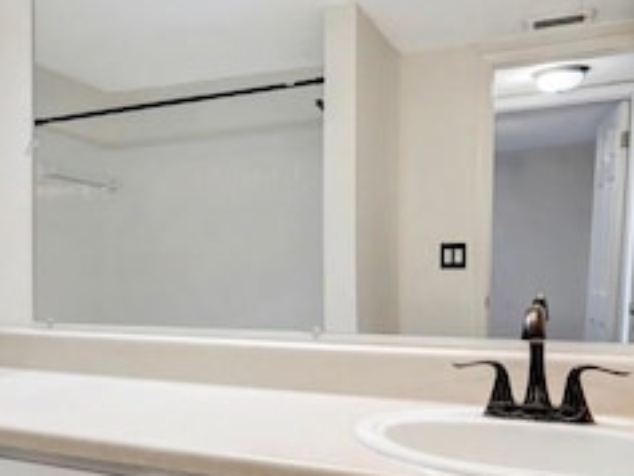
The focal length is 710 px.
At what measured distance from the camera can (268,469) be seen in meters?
0.93

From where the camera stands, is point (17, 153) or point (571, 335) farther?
point (17, 153)

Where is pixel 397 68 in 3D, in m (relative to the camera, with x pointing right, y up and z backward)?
(0.14, 0.34, -1.57)

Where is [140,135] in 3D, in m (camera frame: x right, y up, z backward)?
(-0.44, 0.26, -1.73)

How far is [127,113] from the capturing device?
68.8 inches

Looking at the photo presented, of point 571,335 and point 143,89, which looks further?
point 143,89

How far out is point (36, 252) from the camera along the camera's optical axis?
5.68ft

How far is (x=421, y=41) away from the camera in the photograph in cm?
156

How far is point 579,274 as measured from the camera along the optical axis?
1485 mm

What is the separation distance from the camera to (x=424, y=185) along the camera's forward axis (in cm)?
154

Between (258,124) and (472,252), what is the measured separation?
528 millimetres

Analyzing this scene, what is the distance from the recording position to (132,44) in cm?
175

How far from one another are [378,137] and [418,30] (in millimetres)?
218

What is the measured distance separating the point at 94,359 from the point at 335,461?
2.83ft

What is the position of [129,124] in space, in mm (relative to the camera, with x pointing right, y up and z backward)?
(-472, 284, -1744)

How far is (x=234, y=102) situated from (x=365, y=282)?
507 millimetres

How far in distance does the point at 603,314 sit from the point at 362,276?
42 cm

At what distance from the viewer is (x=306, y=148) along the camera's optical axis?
1.61 m

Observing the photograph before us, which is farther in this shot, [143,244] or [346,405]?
[143,244]

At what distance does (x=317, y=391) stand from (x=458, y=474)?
600 mm

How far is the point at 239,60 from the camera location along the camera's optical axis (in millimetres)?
1676
